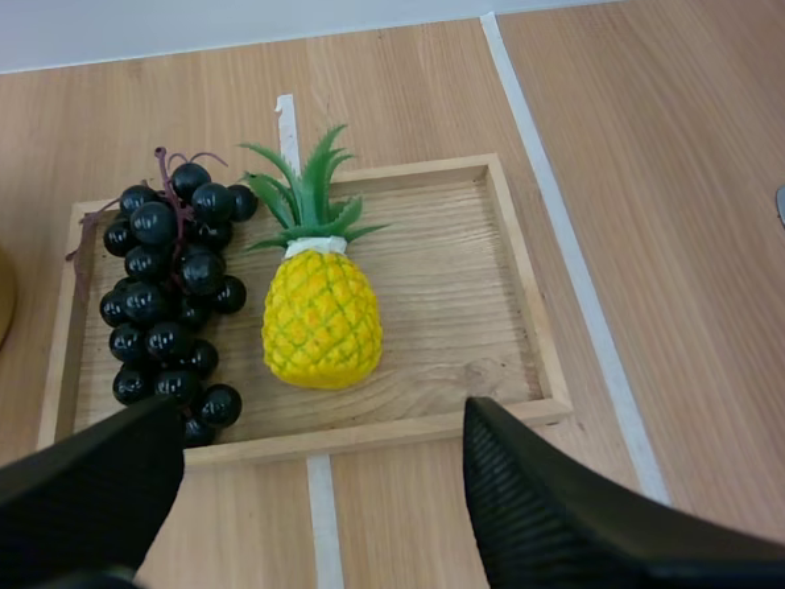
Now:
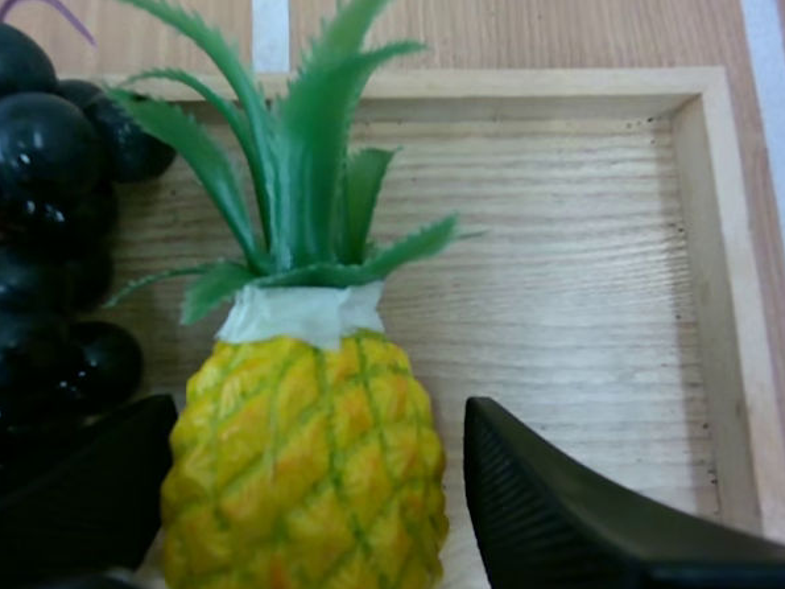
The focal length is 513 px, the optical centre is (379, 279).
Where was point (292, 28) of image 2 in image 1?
[301, 163]
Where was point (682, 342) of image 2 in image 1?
[501, 275]
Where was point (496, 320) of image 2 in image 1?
[409, 274]
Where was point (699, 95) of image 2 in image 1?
[487, 165]
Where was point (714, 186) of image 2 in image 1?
[498, 201]
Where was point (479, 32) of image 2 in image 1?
[391, 154]
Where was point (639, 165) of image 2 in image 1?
[471, 200]
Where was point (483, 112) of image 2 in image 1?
[392, 185]
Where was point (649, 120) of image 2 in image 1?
[474, 181]
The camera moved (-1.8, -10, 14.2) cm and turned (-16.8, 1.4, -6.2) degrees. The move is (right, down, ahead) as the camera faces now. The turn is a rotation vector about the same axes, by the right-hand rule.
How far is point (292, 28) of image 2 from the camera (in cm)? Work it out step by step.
Match in image 1: (301, 163)
Lens distortion: small
Corrected for the turn = (301, 163) rotated by (16.8, -1.4, 6.2) degrees = (301, -22)
Disparity in y = -22 - 28 = -50 px
Pixels from centre = -22 - 279 = -301 px
Depth = (focal length · move down - pixels from centre · move ahead) / disparity = (513 · (-10) - (-301) · 14.2) / (-50) = (-5130 - (-4274.2)) / (-50) = -855.8 / (-50) = 17.1 cm
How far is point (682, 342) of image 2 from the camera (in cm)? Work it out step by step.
Match in image 1: (501, 275)
Lens distortion: small
Corrected for the turn = (501, 275) rotated by (16.8, -1.4, 6.2) degrees = (501, 134)
Disparity in y = 134 - 342 = -208 px
Pixels from centre = 134 - 279 = -145 px
Depth = (focal length · move down - pixels from centre · move ahead) / disparity = (513 · (-10) - (-145) · 14.2) / (-208) = (-5130 - (-2059)) / (-208) = -3071 / (-208) = 14.8 cm
